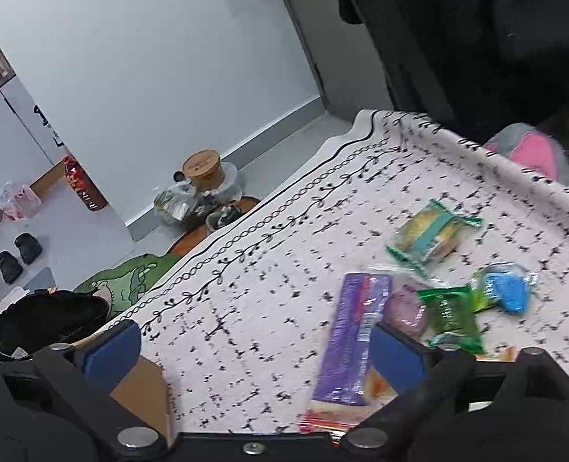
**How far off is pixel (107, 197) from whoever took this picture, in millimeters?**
1286 millimeters from the camera.

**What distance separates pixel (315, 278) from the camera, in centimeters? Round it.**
Roughly 37 centimeters from the viewpoint.

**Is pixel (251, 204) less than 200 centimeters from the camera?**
Yes.

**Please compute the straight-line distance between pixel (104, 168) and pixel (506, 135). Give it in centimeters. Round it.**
~123 centimeters

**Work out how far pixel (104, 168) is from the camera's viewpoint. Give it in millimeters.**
The depth is 1227 millimeters.

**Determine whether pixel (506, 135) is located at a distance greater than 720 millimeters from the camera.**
No.

